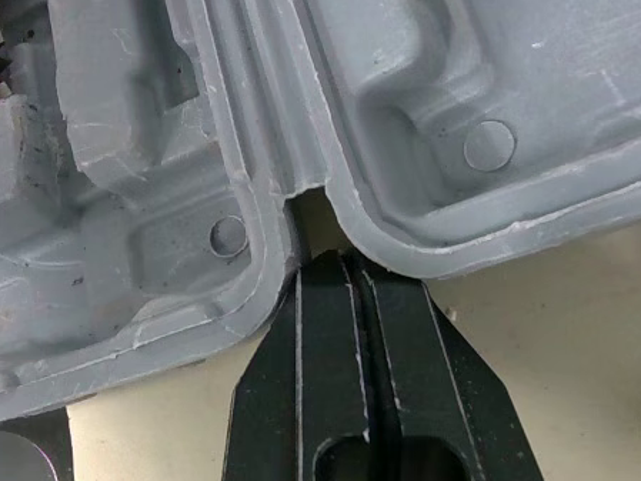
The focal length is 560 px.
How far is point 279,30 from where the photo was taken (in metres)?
0.092

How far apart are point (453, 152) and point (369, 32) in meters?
0.023

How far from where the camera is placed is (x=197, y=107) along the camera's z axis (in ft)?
0.332

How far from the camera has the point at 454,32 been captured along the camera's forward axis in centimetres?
9.1

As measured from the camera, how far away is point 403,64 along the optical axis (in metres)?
0.087

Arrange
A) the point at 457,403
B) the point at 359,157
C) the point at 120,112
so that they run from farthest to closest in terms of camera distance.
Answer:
the point at 120,112, the point at 359,157, the point at 457,403

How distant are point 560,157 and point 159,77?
0.071 meters

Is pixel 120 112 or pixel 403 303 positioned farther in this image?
pixel 120 112

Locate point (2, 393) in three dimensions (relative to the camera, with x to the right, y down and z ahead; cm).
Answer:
(-5.6, 2.7, 9.6)

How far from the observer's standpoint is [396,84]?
87 mm

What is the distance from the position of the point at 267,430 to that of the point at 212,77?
5.9 centimetres

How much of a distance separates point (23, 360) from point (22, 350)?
0.012 metres

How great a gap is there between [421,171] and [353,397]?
3.9 centimetres

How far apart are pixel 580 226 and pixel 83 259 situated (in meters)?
0.090

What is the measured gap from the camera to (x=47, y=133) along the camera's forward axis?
0.117 meters

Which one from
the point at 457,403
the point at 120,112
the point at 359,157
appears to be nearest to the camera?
the point at 457,403

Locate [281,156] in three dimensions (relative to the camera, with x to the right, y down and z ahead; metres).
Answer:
(-0.006, -0.013, 0.088)

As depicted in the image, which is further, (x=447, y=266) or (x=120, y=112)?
(x=120, y=112)

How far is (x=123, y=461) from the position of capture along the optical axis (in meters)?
0.111

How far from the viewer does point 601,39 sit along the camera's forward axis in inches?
3.39

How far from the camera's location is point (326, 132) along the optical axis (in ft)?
0.278

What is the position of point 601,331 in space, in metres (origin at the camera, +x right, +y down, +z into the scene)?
(0.042, 0.014, 0.086)
